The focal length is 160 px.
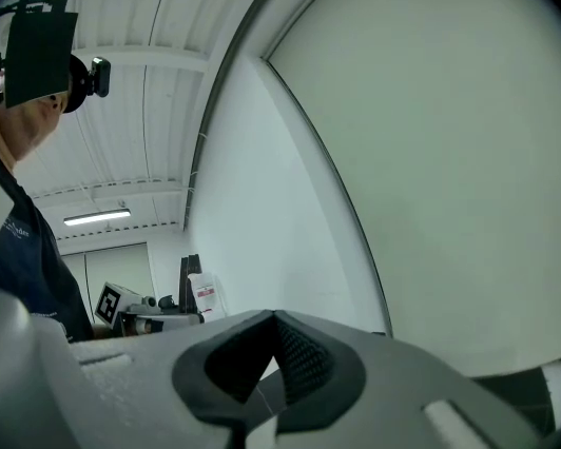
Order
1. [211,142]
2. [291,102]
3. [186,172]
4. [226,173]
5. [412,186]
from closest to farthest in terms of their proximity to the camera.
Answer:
[412,186]
[291,102]
[226,173]
[211,142]
[186,172]

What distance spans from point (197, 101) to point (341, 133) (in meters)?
1.349

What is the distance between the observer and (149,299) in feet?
0.739

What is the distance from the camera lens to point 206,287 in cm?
157.6

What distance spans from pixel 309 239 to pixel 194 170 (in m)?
2.139

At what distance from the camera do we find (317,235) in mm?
517

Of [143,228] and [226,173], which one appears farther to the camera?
[143,228]

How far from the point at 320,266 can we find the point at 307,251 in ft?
0.235

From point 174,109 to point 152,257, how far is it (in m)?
3.325

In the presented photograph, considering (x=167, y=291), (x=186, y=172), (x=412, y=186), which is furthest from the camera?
(x=167, y=291)

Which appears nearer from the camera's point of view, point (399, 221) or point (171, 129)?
point (399, 221)

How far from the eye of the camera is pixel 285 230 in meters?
0.652

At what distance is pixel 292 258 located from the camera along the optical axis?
0.635 m

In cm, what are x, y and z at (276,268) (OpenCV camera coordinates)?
(-1.7, 20.8, 73.1)

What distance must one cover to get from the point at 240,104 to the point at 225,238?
100.5cm

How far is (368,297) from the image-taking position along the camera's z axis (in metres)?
0.470

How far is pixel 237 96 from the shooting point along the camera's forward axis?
0.900m

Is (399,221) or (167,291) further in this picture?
(167,291)

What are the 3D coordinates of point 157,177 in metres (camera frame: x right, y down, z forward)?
(-1.864, -0.739, 1.999)

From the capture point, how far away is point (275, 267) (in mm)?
735

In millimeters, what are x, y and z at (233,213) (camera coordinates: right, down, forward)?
(-327, -79, 1073)

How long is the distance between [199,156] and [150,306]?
2.108 m

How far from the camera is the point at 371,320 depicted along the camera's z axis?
1.448 feet
